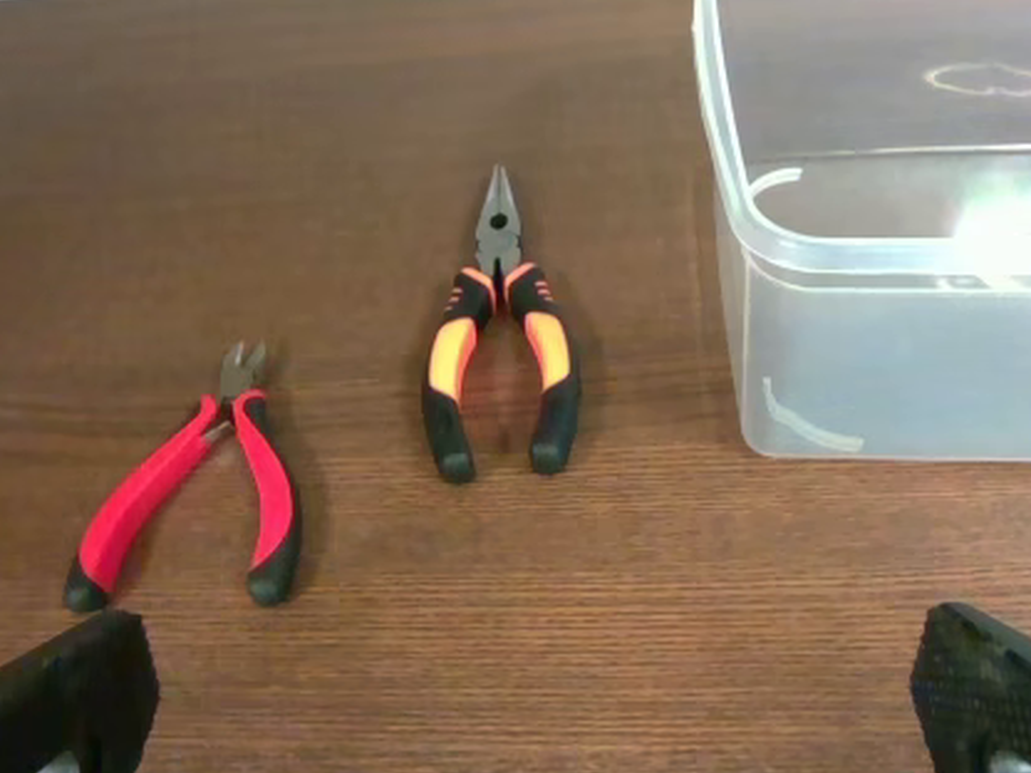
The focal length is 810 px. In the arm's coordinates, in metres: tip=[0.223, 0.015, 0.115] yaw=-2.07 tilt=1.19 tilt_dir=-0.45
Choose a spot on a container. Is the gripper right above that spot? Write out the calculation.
Container: pixel (1019, 95)
Where the gripper would land: below the image
Gap right in the image ~ 0.182 m
Gap up in the image ~ 0.258 m
Image right, in the arm's axes = (cos(yaw), sin(yaw)) = (cos(-2.07), sin(-2.07)) = (-0.479, -0.878)
Image up, in the arm's axes = (-sin(yaw), cos(yaw)) = (0.878, -0.479)
Move = gap right * image right + gap up * image up = 0.182 * (-0.479, -0.878) + 0.258 * (0.878, -0.479) = (0.139, -0.283) m
Target = tip + move = (0.223, 0.015) + (0.139, -0.283) = (0.362, -0.268) m
Distance to move = sqrt(0.139**2 + (-0.283)**2) = 0.315 m
Lined up (within 0.02 m)? 0.315 >= 0.02, so no
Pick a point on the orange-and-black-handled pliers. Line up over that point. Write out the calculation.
Orange-and-black-handled pliers: pixel (501, 286)
Where the gripper would land: below the image
Gap right in the image ~ -0.028 m
Gap up in the image ~ 0.195 m
Image right, in the arm's axes = (cos(yaw), sin(yaw)) = (cos(-2.07), sin(-2.07)) = (-0.479, -0.878)
Image up, in the arm's axes = (-sin(yaw), cos(yaw)) = (0.878, -0.479)
Move = gap right * image right + gap up * image up = -0.028 * (-0.479, -0.878) + 0.195 * (0.878, -0.479) = (0.185, -0.069) m
Target = tip + move = (0.223, 0.015) + (0.185, -0.069) = (0.408, -0.054) m
Distance to move = sqrt(0.185**2 + (-0.069)**2) = 0.197 m
Lined up before moving (within 0.02 m)? 0.197 >= 0.02, so no
